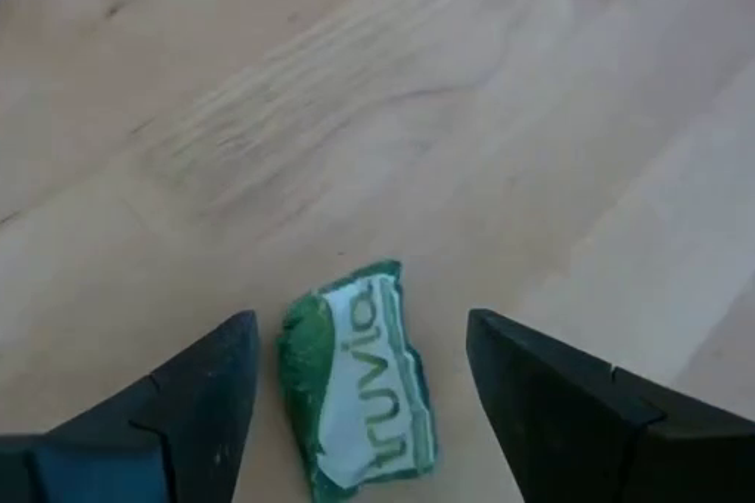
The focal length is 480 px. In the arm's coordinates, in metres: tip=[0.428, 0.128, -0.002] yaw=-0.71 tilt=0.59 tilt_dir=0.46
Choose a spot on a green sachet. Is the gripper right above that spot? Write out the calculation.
Green sachet: at (356, 391)
Where the gripper would land: (359, 325)
Error right in the picture ≈ -0.004 m
Error up in the picture ≈ -0.014 m
Picture right, in the arm's axes = (cos(yaw), sin(yaw)) = (cos(-0.71), sin(-0.71)) = (0.758, -0.652)
Picture up, in the arm's axes = (-sin(yaw), cos(yaw)) = (0.652, 0.758)
Move = error right · picture right + error up · picture up = -0.004 · (0.758, -0.652) + (-0.014) · (0.652, 0.758) = (-0.012, -0.008) m
New position = tip + move = (0.428, 0.128) + (-0.012, -0.008) = (0.416, 0.120) m
Length of the move = √((-0.012)² + (-0.008)²) = 0.014 m
Lined up (within 0.02 m)? 0.014 < 0.02, so yes
